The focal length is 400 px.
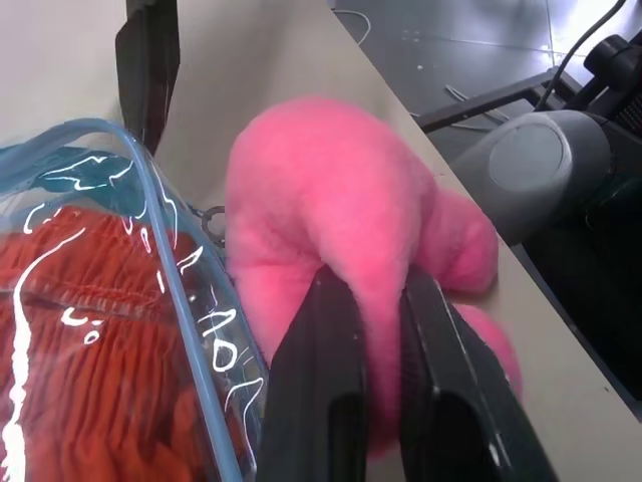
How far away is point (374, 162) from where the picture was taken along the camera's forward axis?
8.4 centimetres

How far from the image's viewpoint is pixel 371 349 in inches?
2.68

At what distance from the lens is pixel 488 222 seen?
130mm

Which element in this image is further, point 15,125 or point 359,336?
point 15,125

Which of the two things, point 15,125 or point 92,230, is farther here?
point 15,125

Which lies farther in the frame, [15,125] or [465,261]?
[15,125]

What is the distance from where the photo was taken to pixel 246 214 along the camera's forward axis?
3.95 inches

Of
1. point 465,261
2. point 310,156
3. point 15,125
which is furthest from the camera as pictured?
point 15,125

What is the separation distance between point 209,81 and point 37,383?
0.501ft

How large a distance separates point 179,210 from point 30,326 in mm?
50

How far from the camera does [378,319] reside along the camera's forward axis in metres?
0.068

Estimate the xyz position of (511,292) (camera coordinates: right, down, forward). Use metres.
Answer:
(0.065, 0.017, 0.135)

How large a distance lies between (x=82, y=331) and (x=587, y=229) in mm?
343

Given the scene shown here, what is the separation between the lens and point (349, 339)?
6.1 cm

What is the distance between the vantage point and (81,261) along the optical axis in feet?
0.384

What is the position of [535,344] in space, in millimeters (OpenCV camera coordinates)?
(69, 33, 126)

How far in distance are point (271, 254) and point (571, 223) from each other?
12.11 inches

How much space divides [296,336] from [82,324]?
0.243 ft

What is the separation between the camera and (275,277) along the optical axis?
0.323 feet

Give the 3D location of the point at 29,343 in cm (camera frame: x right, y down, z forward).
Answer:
(-7.5, 2.6, 10.1)

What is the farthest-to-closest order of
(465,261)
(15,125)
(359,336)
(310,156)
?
1. (15,125)
2. (465,261)
3. (310,156)
4. (359,336)

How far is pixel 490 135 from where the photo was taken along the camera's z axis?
0.326 metres

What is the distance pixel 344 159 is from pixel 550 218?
28.7 centimetres
